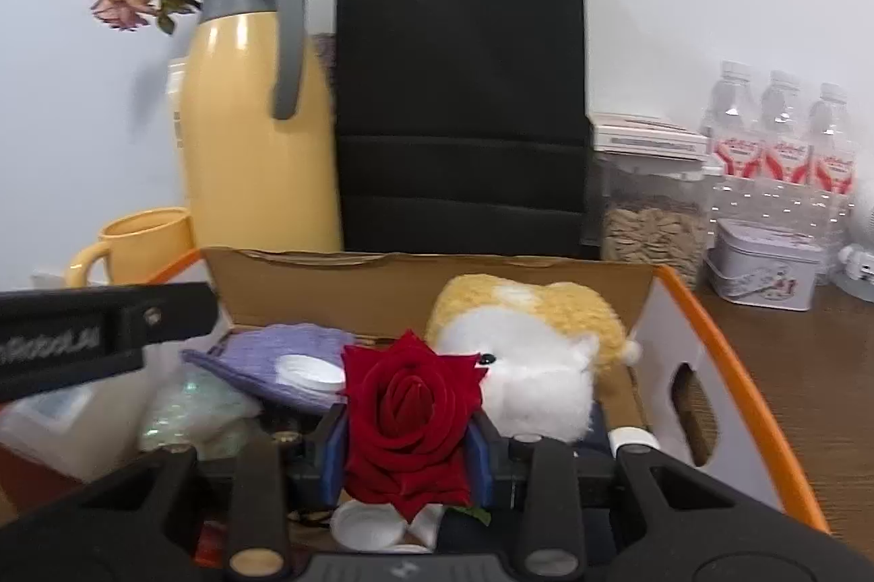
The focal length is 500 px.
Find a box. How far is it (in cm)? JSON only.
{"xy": [759, 265], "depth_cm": 37.1}
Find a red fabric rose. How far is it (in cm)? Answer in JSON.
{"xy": [414, 399], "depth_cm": 12.5}
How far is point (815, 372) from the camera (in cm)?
28.1
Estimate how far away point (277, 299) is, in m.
0.354
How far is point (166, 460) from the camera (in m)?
0.082
